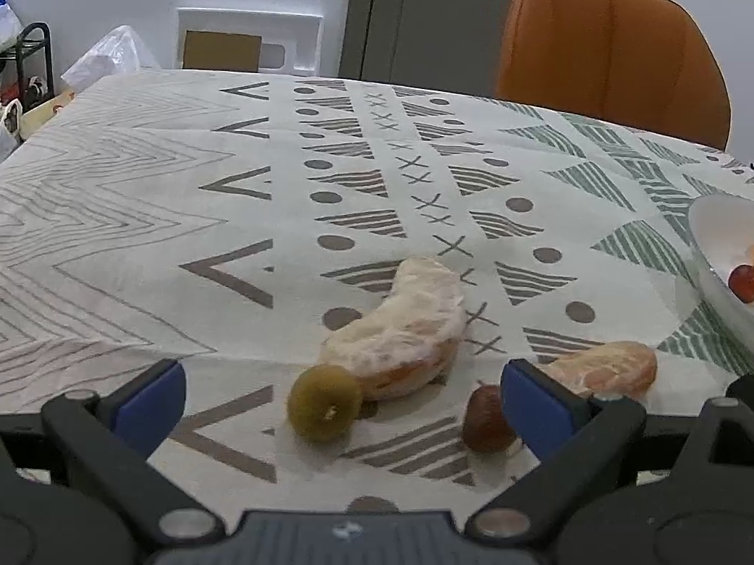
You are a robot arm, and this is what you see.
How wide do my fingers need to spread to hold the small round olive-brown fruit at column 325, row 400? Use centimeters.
roughly 2.7 centimeters
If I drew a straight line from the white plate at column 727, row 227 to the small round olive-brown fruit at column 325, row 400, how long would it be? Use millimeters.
Best guess: 319 millimeters.
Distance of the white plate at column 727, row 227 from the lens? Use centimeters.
It's roughly 31.6 centimeters from the lens.
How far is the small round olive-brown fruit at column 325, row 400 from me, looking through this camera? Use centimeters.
About 17.6 centimeters from the camera.
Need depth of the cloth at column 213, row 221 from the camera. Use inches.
Approximately 10.9 inches.
